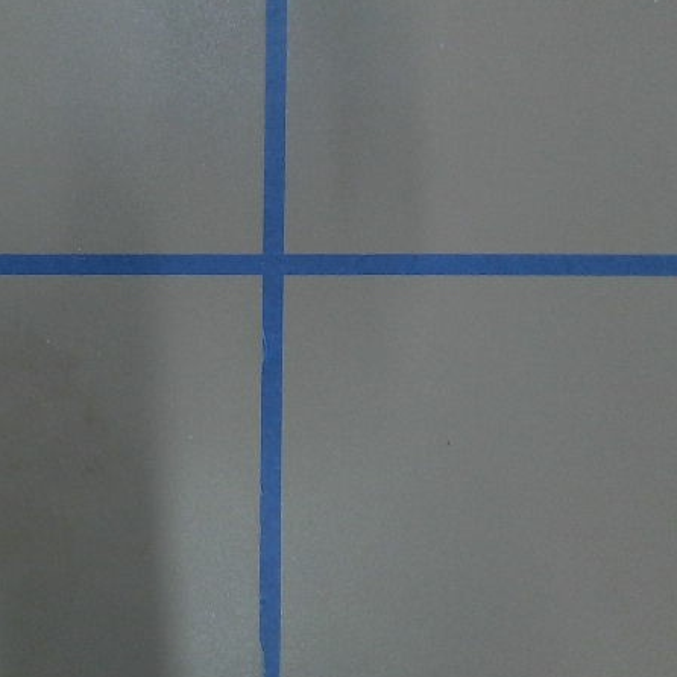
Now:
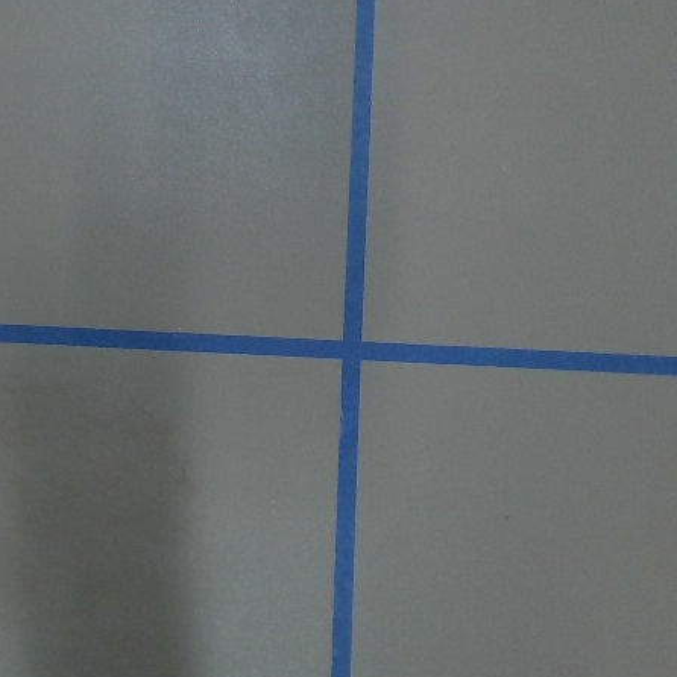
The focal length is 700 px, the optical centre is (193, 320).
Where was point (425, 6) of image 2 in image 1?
out of view
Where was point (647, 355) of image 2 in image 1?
[604, 256]
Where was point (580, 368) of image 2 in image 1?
[528, 273]
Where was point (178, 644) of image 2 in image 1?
[92, 595]
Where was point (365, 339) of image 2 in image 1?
[287, 251]
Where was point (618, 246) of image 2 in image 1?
[570, 134]
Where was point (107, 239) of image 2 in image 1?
out of view
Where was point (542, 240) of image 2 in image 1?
[484, 131]
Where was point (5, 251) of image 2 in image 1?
out of view
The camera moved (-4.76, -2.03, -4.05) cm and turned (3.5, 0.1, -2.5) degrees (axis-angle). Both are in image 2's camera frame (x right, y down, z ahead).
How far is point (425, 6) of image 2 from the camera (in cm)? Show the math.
In image 1: out of view, so can't triangulate
Depth ≈ 38.9 cm
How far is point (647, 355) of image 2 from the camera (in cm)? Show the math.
In image 1: (604, 256)
Lens distortion: small
With the camera's turn undone = (604, 256) rotated by (-3.5, -0.1, 2.5) degrees = (603, 317)
Disparity in x = 603 − 647 = -44 px
Pixels from centre = 603 − 193 = 410 px
Depth = (focal length × move right − pixels from centre × move ahead) ÷ disparity = (700 × (-4.76) − 410 × (-4.05)) ÷ (-44) = (-3332 − (-1660.5)) ÷ (-44) = -1671.5 ÷ (-44) = 38.0 cm
